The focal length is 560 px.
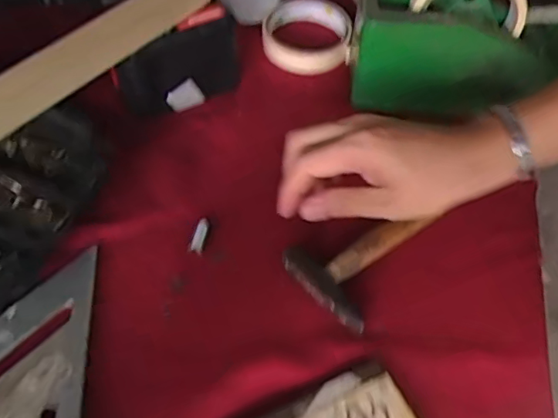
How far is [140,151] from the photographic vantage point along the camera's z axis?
442mm

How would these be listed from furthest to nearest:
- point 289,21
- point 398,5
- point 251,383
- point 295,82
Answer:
1. point 289,21
2. point 295,82
3. point 398,5
4. point 251,383

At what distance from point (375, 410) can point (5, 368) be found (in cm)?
22.7

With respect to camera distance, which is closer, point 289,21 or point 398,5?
point 398,5

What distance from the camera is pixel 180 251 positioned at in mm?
414

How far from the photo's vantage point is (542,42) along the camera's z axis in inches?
17.82

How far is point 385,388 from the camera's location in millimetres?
344

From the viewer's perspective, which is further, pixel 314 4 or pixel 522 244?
pixel 314 4

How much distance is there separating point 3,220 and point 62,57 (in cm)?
12.1

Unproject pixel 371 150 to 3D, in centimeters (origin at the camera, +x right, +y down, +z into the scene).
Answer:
(5.8, -3.7, 34.7)

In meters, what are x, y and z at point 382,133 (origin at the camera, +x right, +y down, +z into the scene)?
(0.066, -0.049, 0.353)

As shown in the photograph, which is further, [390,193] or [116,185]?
[116,185]

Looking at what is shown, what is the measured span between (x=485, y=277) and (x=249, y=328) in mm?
178

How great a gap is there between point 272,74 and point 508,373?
32.4 centimetres

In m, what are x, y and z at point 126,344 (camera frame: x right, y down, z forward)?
(-0.099, 0.089, 0.370)

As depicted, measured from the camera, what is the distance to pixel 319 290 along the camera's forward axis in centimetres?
38.4

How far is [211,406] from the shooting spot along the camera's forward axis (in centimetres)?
34.6

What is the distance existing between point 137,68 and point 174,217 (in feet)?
0.418

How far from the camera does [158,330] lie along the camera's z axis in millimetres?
377

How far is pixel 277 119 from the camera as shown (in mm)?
511

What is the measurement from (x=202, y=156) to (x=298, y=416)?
0.229m

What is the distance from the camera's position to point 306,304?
1.291 ft

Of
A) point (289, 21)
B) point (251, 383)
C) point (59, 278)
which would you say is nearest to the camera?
point (251, 383)
